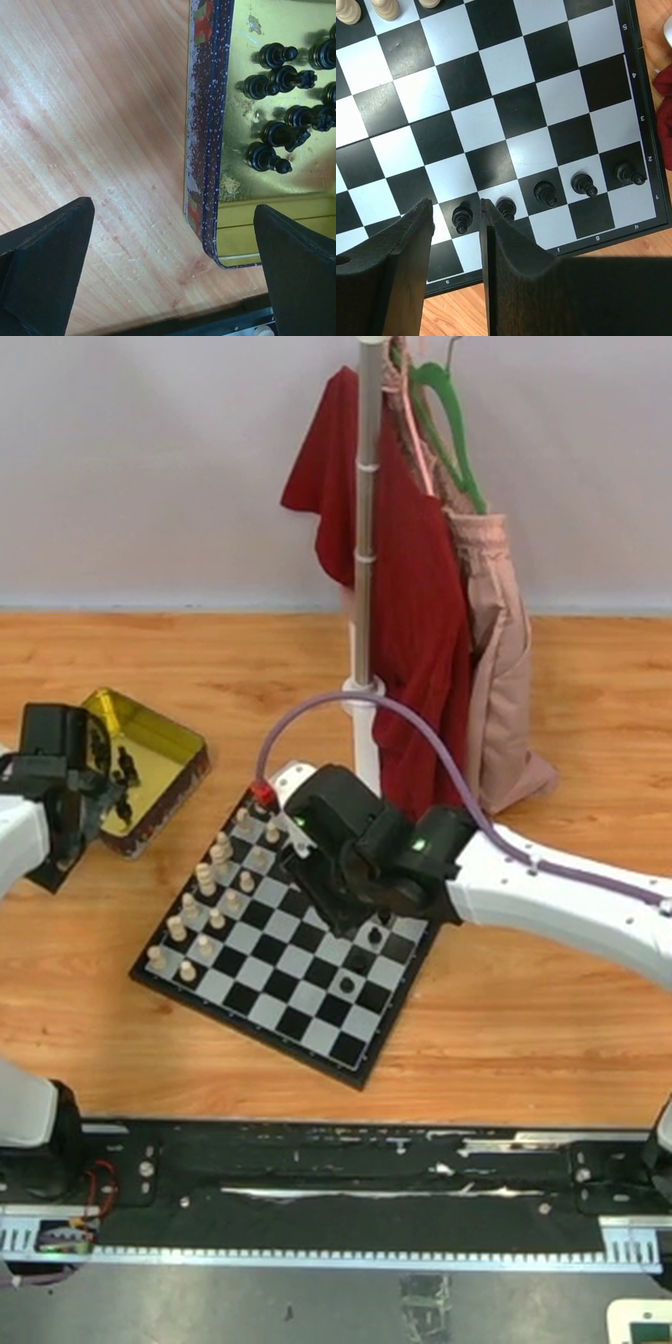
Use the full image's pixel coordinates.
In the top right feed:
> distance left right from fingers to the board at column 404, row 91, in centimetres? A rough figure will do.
It's 4 centimetres left.
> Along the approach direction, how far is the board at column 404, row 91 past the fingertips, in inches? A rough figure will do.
Approx. 4 inches.
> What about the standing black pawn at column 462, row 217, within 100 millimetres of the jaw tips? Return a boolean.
True
